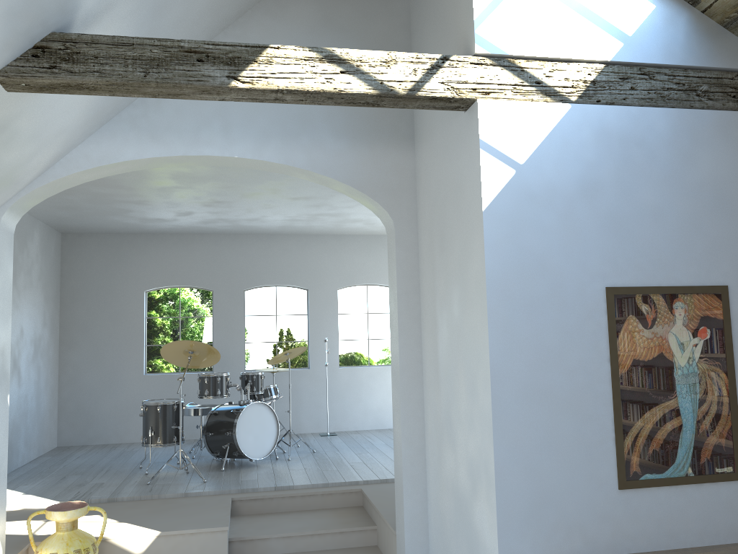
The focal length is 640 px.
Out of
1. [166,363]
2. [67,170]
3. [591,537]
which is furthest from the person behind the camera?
[166,363]

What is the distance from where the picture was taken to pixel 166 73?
122 inches

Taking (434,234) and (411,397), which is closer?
(434,234)

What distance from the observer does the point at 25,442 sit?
747cm

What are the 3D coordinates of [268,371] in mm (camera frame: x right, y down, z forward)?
(-1300, 1216, 8263)

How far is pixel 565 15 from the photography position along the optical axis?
3.52 metres

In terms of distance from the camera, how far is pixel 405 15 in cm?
472

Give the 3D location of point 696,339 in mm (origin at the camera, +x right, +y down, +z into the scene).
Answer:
(1777, 338, 3467)

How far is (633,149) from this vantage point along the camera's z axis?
3517 mm

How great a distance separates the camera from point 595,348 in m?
3.35

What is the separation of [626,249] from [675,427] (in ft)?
3.21

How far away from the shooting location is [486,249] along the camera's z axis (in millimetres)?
3297

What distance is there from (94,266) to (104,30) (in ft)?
20.7

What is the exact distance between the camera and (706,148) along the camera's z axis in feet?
11.8

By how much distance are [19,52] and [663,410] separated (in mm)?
3650

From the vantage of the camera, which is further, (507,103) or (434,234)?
(434,234)

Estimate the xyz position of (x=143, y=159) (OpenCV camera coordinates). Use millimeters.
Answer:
(-1506, -788, 4273)

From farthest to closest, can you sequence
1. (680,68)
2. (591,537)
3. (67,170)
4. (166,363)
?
(166,363)
(67,170)
(680,68)
(591,537)

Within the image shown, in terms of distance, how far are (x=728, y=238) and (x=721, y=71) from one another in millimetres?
977

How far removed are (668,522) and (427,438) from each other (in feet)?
5.17

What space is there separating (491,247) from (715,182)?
1.40m

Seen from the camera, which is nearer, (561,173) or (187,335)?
(561,173)

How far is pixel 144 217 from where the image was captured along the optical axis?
803cm
